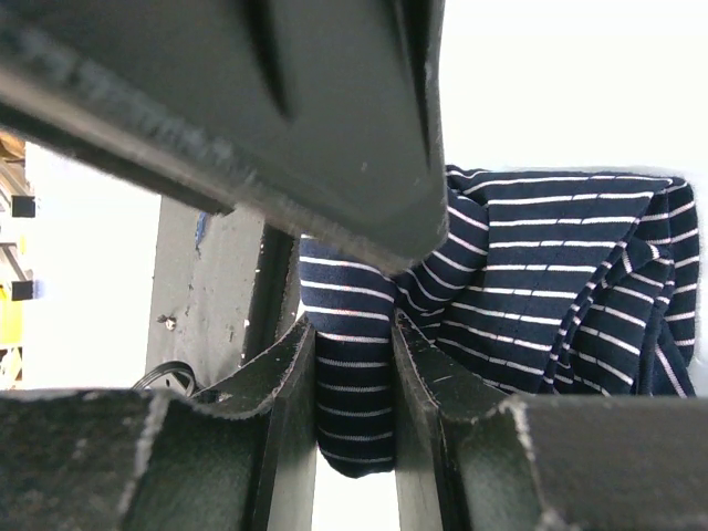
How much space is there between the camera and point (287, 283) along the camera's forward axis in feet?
0.792

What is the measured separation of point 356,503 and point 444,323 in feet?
0.363

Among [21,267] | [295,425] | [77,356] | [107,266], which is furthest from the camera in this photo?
[21,267]

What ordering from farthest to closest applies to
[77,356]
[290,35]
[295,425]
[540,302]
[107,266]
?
1. [77,356]
2. [107,266]
3. [540,302]
4. [295,425]
5. [290,35]

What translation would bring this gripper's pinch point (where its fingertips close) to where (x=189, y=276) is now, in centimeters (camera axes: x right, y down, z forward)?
(-10.8, -1.2, 12.9)

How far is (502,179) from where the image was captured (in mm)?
127

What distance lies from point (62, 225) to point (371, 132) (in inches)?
21.63

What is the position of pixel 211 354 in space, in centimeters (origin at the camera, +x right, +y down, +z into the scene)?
(-9.1, 5.3, 26.7)

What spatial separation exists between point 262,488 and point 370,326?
6.1 cm

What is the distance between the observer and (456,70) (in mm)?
150

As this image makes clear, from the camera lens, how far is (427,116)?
0.198ft

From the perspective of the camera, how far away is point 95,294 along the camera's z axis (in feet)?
1.374

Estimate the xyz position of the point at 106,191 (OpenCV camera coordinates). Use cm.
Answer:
(-22.3, -6.7, 37.8)

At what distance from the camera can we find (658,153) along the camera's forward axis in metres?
0.111

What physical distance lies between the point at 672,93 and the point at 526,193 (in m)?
0.042

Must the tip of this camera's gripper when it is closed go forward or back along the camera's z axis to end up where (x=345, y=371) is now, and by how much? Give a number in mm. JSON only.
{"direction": "back", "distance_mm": 32}

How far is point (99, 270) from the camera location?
0.406 meters

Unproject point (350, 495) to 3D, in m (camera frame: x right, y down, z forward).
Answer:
(-0.004, 0.103, 0.196)

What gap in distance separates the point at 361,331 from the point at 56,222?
1.728 feet

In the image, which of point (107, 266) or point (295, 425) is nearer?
point (295, 425)

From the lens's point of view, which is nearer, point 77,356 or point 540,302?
point 540,302

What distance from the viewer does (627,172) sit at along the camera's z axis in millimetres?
117

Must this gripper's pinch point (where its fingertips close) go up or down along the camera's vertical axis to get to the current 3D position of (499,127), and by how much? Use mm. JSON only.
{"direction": "up", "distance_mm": 63}

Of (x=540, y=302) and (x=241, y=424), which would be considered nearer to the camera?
(x=241, y=424)

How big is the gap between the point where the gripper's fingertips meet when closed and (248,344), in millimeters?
117

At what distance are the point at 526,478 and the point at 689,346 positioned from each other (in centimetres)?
10.1

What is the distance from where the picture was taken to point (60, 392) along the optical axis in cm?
3.6
